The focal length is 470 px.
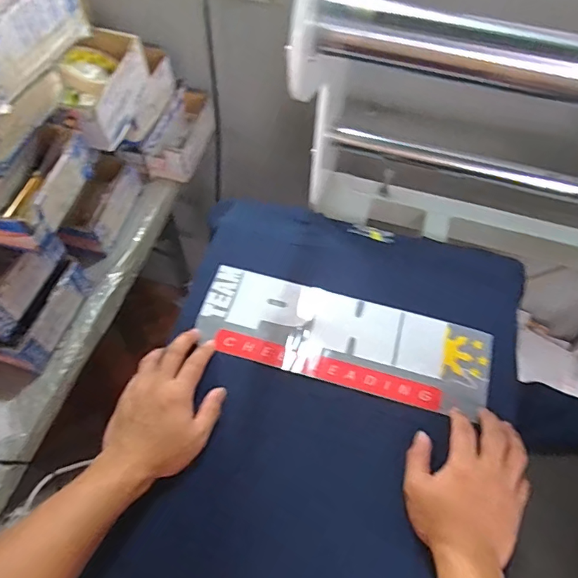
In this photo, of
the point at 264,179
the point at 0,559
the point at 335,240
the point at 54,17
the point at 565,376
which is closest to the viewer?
the point at 0,559

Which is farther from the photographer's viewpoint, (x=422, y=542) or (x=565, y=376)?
(x=565, y=376)

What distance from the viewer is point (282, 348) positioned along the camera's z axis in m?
0.56

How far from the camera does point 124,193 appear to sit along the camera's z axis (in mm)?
792

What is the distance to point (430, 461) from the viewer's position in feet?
1.56

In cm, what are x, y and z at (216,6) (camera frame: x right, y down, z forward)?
(-11.4, -44.4, 74.1)

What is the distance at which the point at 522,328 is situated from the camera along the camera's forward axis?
120.2 cm

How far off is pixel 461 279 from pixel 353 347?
7.61 inches

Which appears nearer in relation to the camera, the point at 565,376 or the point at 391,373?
the point at 391,373

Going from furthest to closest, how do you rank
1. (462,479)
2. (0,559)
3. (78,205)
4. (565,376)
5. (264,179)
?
(565,376) > (264,179) > (78,205) > (462,479) > (0,559)

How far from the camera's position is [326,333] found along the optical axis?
56.8 cm

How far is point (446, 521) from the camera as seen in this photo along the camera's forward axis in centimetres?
42.8

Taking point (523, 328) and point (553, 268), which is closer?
point (553, 268)

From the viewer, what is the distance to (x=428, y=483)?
45.2 cm

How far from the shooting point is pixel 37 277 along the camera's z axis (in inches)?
24.85

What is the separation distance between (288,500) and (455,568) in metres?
0.15

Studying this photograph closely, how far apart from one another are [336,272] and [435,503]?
0.32m

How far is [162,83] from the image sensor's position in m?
0.82

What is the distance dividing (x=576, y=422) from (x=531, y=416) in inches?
2.07

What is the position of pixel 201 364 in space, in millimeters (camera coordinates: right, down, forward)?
(-98, 84, 529)

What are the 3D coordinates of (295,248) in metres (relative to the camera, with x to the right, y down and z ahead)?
(0.008, -0.056, 0.651)

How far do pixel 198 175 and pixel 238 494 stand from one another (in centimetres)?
95.8

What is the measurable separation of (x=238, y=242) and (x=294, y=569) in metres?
0.38
